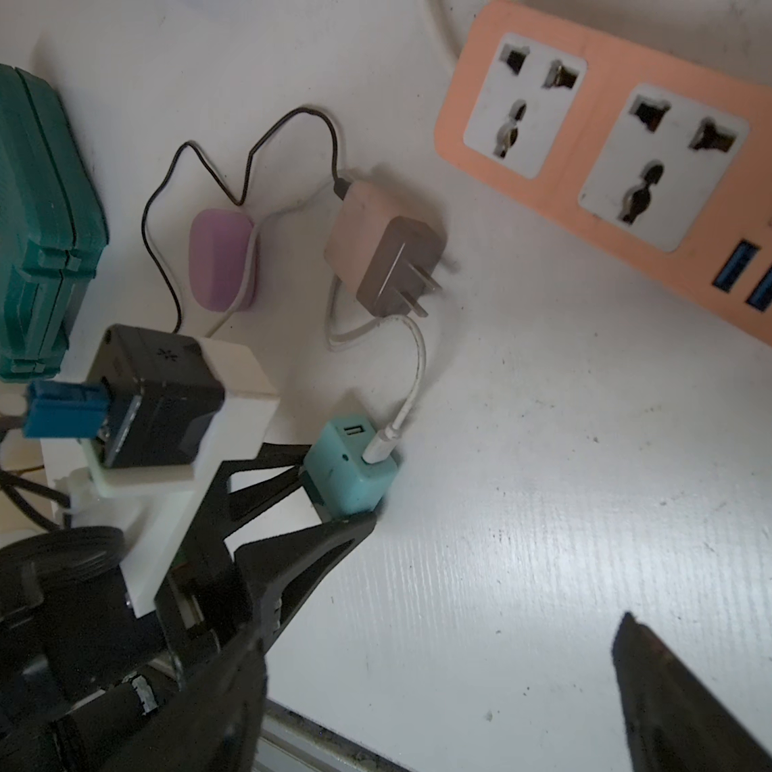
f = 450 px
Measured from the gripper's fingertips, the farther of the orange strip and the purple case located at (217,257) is the purple case.
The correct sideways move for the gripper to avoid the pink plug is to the right.
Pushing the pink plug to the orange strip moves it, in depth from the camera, closer
